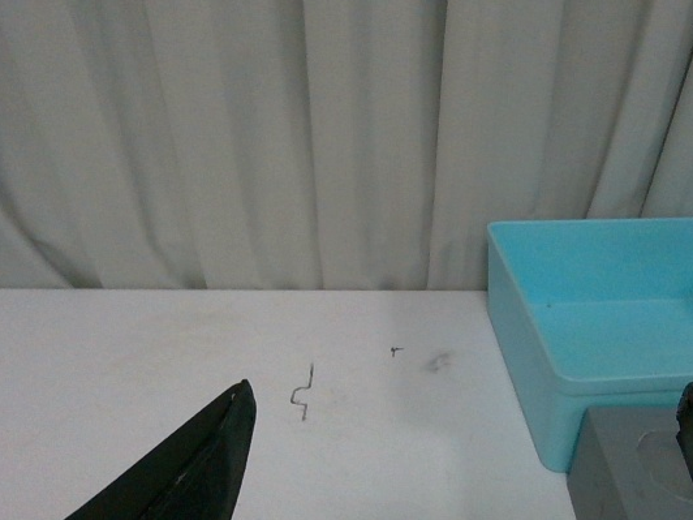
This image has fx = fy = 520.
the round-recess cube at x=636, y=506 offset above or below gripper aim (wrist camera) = Down by 17.6 cm
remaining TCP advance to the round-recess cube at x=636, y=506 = 10.2 cm
